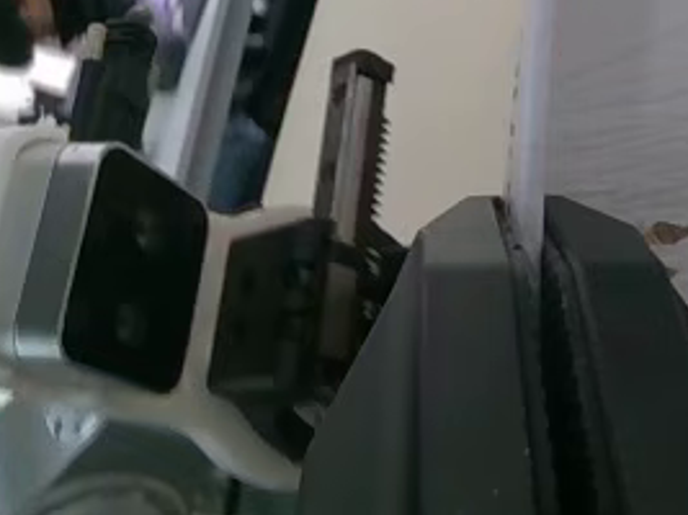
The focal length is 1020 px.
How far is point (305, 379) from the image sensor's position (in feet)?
0.657

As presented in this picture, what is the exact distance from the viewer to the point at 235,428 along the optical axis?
0.213 m

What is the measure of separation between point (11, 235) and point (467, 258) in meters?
0.119

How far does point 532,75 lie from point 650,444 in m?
0.038

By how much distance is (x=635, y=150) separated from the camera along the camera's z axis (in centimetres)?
11.0

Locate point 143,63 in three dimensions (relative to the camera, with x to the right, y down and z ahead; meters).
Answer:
(-0.040, -0.039, 0.205)

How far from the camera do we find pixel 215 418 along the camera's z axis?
20.9cm

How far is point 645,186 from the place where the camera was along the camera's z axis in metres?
0.110

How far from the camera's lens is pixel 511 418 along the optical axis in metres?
0.066

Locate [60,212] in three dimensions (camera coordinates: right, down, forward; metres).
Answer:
(-0.048, -0.008, 0.178)

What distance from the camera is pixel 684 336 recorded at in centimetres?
6.9

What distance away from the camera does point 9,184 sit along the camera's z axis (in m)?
0.180

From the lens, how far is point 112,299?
0.599 ft

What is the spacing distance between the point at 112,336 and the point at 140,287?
11 millimetres

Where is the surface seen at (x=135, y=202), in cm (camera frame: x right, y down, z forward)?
(-3.7, -1.0, 18.7)
